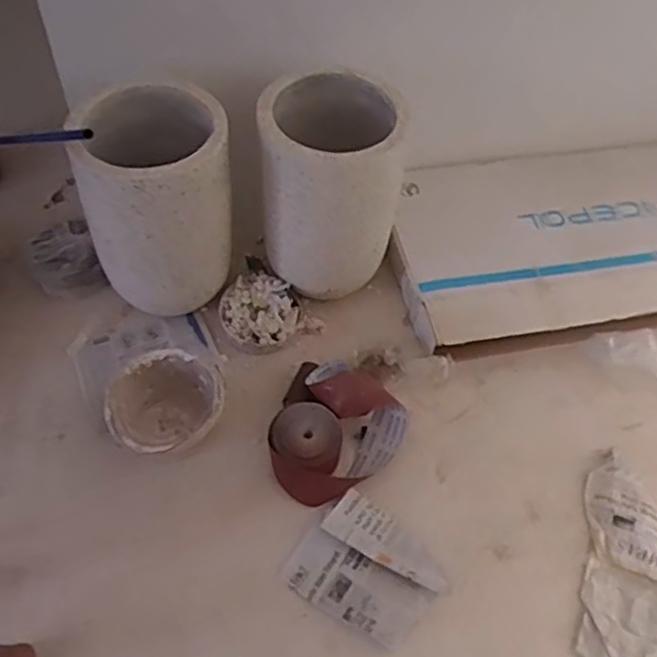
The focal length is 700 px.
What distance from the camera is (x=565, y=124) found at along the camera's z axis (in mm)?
1899

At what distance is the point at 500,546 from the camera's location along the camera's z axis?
60.46 inches

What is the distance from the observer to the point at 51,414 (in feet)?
5.365

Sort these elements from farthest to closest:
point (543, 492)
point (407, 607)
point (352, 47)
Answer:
point (543, 492)
point (407, 607)
point (352, 47)

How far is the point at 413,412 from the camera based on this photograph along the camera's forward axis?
167.8 centimetres

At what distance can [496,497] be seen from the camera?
161.3 cm

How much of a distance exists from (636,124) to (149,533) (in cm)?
169.2

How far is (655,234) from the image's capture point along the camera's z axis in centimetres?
193.8

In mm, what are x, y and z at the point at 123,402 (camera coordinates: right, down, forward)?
(-471, 171, 1620)

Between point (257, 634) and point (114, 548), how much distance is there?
359 millimetres

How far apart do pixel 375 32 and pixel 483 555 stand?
108.0cm

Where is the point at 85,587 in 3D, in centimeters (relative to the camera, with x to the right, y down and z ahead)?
(-49.7, 52.9, 143.9)

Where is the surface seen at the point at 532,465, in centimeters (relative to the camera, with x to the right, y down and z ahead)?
(48.6, 32.7, 168.0)

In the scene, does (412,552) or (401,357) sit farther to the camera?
(401,357)

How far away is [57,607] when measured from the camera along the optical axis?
4.606 feet

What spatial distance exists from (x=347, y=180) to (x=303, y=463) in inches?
24.29

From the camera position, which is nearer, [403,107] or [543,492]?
[403,107]

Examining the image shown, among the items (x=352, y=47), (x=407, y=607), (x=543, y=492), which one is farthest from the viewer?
(x=543, y=492)

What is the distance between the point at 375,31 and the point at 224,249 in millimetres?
570

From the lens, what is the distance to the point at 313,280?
173.6 cm

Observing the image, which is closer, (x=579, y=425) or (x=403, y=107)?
(x=403, y=107)

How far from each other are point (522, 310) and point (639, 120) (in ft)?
2.263

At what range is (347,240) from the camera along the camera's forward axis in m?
1.608
